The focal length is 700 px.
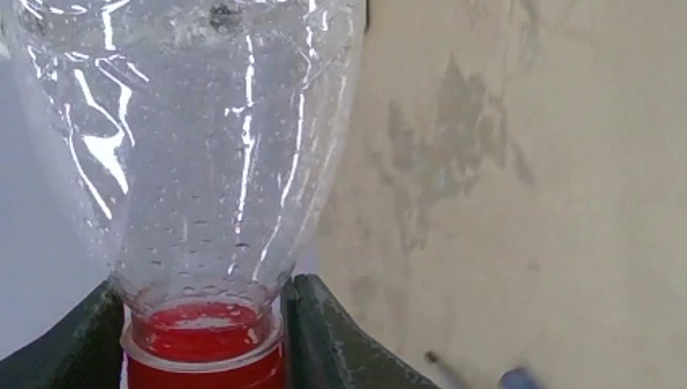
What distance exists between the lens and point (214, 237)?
0.117 meters

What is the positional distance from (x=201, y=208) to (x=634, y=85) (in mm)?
339

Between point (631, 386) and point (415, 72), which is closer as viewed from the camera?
point (631, 386)

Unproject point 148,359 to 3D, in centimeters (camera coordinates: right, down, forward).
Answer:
(-3.4, 2.9, 12.1)

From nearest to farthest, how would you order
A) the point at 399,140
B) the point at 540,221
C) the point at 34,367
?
the point at 34,367 < the point at 540,221 < the point at 399,140

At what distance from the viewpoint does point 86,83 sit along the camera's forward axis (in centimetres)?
10.4

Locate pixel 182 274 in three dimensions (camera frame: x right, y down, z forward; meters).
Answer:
(-0.028, 0.014, 0.117)

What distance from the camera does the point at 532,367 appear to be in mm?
491

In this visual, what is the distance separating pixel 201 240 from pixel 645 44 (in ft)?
1.105

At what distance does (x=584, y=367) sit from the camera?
45.1cm

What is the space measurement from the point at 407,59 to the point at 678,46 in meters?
0.237

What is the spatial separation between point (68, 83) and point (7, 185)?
0.607 metres

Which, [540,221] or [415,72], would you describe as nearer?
[540,221]

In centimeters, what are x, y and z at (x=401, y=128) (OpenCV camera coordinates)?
(4.6, -5.5, 59.6)

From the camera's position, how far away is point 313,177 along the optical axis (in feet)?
0.405

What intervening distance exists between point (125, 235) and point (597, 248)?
1.206 ft

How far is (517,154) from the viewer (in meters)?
0.479

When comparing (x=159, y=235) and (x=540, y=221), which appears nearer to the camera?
(x=159, y=235)

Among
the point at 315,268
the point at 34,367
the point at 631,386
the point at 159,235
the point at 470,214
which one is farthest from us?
the point at 315,268

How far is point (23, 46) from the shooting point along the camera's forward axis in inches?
4.21

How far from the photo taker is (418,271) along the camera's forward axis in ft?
1.958

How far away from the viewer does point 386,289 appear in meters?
0.646

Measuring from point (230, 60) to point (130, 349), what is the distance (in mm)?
55
